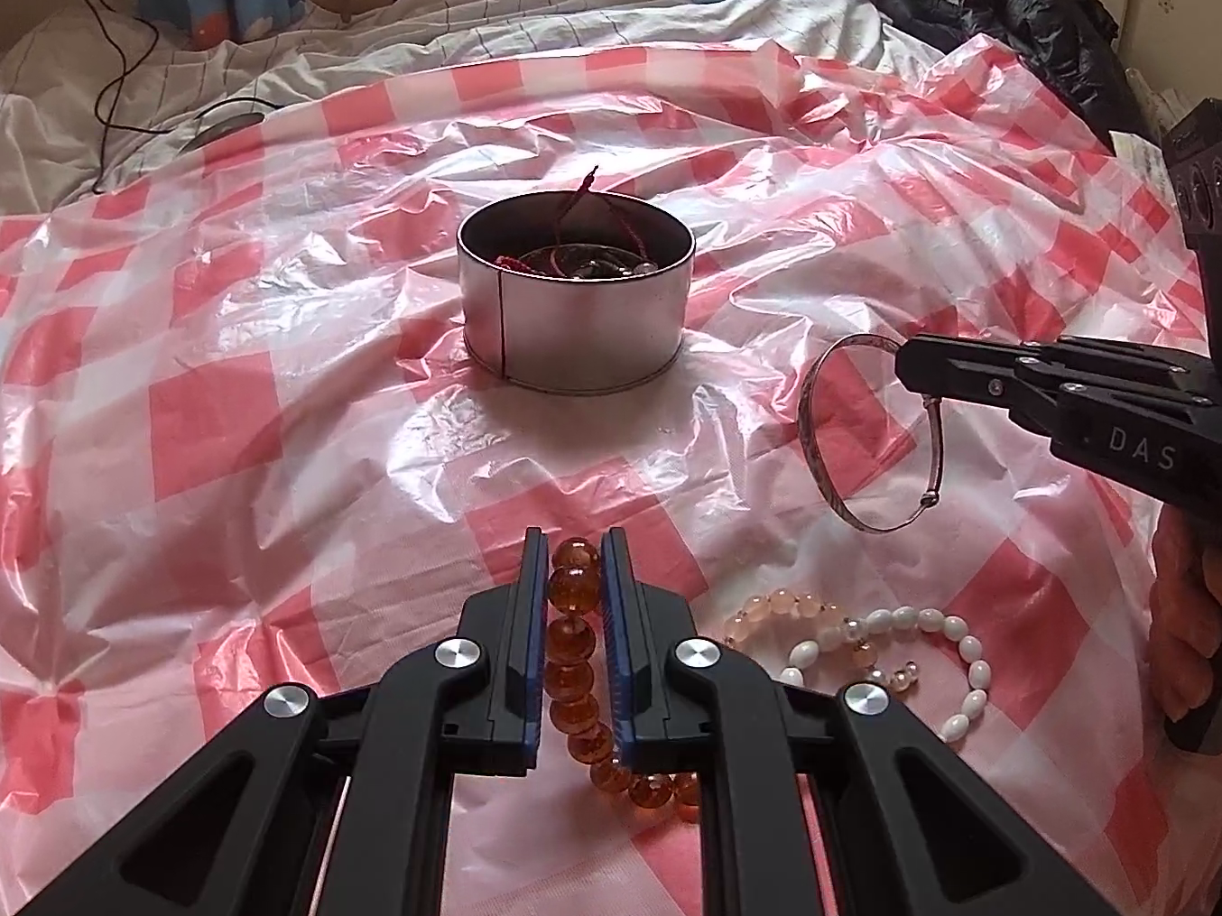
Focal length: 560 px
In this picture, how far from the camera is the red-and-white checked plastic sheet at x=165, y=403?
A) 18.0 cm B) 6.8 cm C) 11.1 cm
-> A) 18.0 cm
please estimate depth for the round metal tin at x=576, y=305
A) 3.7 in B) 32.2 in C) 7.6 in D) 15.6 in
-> C) 7.6 in
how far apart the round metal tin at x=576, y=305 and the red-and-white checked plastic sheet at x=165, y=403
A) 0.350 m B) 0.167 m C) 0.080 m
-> B) 0.167 m
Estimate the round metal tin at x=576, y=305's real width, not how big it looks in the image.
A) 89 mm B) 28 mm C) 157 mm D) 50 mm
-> A) 89 mm
